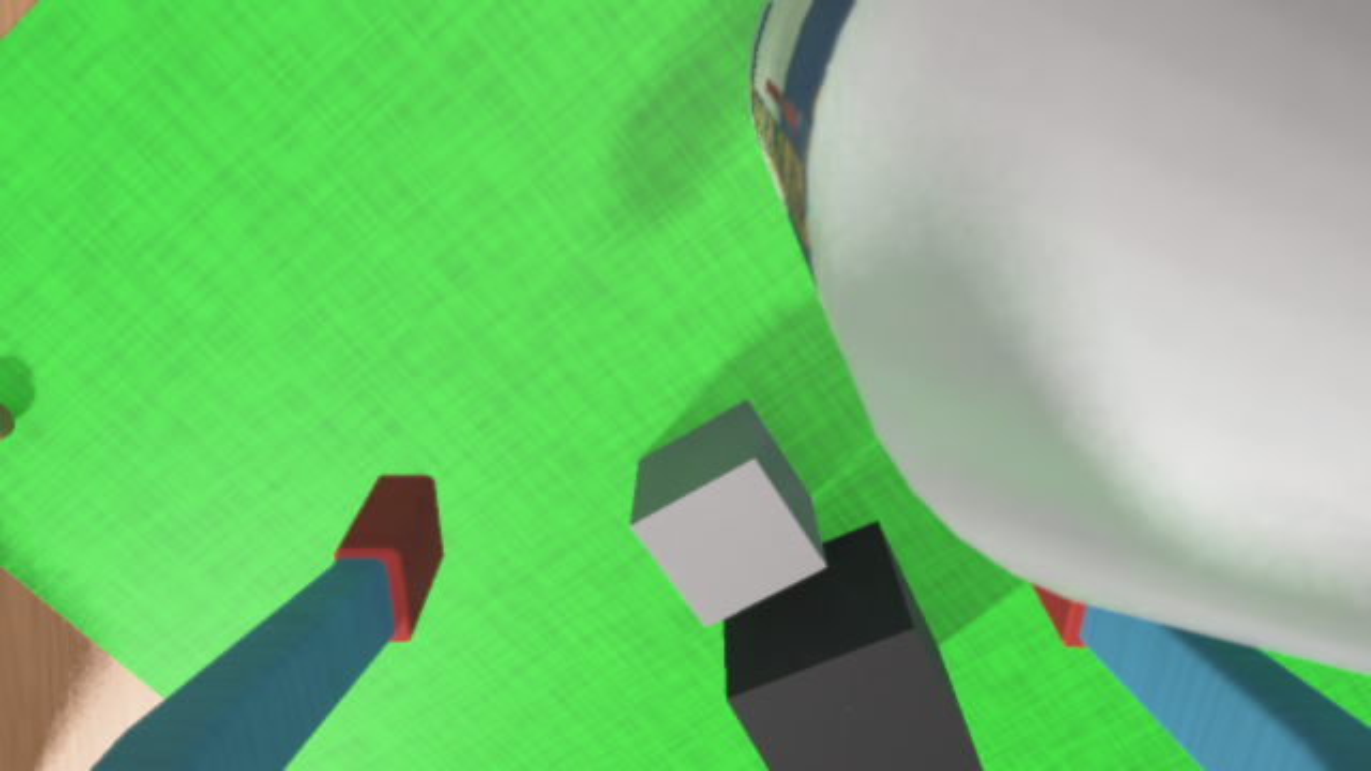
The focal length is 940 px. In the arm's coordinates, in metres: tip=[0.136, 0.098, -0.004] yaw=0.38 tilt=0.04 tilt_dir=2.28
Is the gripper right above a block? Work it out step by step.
Block: pixel (725, 515)
Going straight down, the gripper lands at: (730, 481)
Error right in the image: about -0.001 m
Error up in the image: about -0.008 m
Image right, in the arm's axes = (cos(yaw), sin(yaw)) = (cos(0.38), sin(0.38)) = (0.929, 0.371)
Image up, in the arm's axes = (-sin(yaw), cos(yaw)) = (-0.371, 0.929)
Move = error right * image right + error up * image up = -0.001 * (0.929, 0.371) + (-0.008) * (-0.371, 0.929) = (0.002, -0.008) m
Goal = tip + move = (0.136, 0.098) + (0.002, -0.008) = (0.138, 0.090) m
Distance to move = sqrt(0.002^2 + (-0.008)^2) = 0.008 m
Lined up (within 0.02 m)? 0.008 < 0.02, so yes
